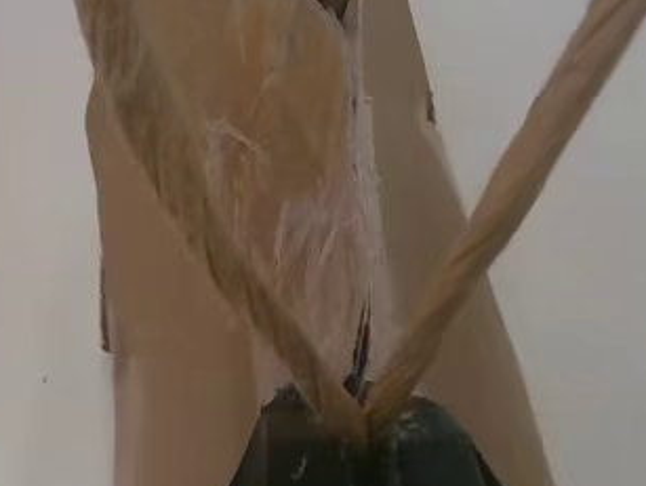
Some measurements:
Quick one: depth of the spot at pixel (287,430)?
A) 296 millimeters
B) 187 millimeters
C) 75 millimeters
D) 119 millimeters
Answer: C)
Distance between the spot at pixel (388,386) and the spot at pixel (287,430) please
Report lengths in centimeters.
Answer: 1.2 centimeters
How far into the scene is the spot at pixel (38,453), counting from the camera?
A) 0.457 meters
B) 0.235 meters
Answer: B)
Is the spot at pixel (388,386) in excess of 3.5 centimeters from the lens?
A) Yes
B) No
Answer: A)
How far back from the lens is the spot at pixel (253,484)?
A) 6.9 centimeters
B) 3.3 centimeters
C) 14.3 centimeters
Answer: A)
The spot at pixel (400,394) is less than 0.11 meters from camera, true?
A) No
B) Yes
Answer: B)
